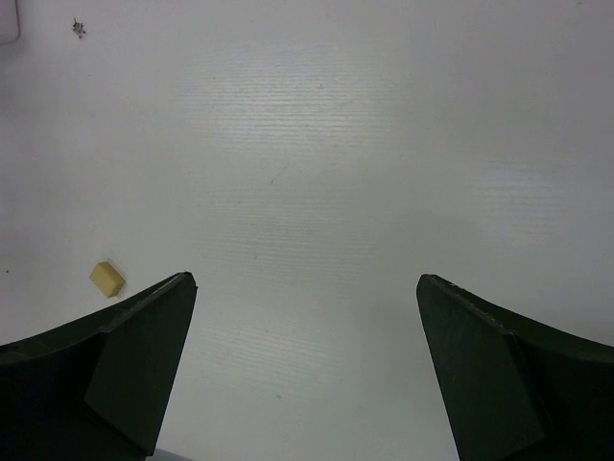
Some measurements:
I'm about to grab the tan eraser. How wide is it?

2.4 cm

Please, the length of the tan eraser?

3.6 cm

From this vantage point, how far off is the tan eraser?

38.7 cm

